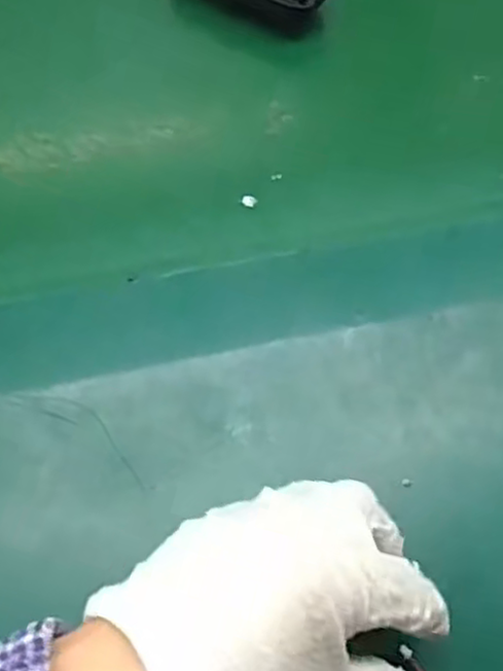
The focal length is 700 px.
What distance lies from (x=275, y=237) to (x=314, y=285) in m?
0.035

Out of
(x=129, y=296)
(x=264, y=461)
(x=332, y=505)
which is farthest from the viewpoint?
(x=129, y=296)

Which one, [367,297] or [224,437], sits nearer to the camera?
[224,437]

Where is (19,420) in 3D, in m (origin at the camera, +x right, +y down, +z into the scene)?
(-0.107, 0.039, 0.325)

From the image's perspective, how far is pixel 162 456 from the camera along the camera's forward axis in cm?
32.0

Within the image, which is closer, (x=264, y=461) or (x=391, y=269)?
(x=264, y=461)

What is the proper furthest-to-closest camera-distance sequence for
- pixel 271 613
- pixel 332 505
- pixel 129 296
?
pixel 129 296 > pixel 332 505 > pixel 271 613

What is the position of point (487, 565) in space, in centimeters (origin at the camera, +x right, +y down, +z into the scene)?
(9.9, 9.6, 30.4)

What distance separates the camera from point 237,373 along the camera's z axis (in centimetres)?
33.7

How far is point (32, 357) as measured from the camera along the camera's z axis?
1.099 ft

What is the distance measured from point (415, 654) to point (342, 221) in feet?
0.686

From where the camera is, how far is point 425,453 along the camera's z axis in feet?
1.073

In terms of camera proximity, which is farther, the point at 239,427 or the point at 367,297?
the point at 367,297

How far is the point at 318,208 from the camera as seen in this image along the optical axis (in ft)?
1.259

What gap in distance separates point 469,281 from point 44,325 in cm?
21.6

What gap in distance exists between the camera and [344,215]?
381 millimetres

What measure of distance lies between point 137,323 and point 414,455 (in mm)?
145

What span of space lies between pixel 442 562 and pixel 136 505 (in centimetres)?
13.4

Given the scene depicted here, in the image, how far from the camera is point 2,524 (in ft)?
1.021

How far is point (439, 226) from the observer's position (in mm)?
378

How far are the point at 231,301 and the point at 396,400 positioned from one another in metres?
0.093

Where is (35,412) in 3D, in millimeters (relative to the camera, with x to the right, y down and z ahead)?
(-100, 35, 326)

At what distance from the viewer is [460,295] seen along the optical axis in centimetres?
36.1
